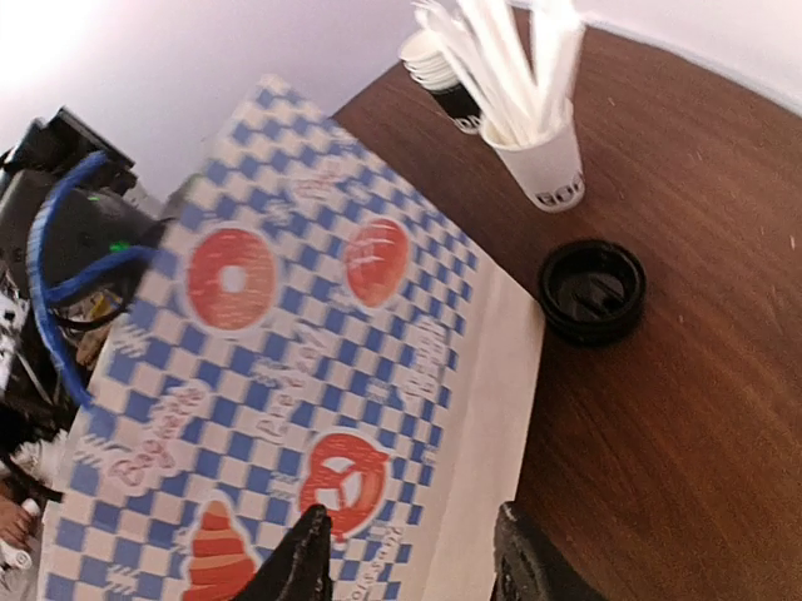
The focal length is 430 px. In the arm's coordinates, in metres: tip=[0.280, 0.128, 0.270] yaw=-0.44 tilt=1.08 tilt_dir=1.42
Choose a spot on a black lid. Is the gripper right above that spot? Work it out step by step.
Black lid: at (592, 284)
Going straight down, the gripper lands at: (571, 529)
Error right in the picture ≈ 0.055 m
Error up in the picture ≈ 0.187 m
Picture right, in the arm's axes = (cos(yaw), sin(yaw)) = (cos(-0.44), sin(-0.44)) = (0.905, -0.426)
Picture up, in the arm's axes = (-sin(yaw), cos(yaw)) = (0.426, 0.905)
Move = error right · picture right + error up · picture up = 0.055 · (0.905, -0.426) + 0.187 · (0.426, 0.905) = (0.129, 0.146) m
Target = tip + move = (0.280, 0.128) + (0.129, 0.146) = (0.409, 0.274) m
Length of the move = √(0.129² + 0.146²) = 0.195 m
Lined up (within 0.02 m)? 0.195 ≥ 0.02, so no
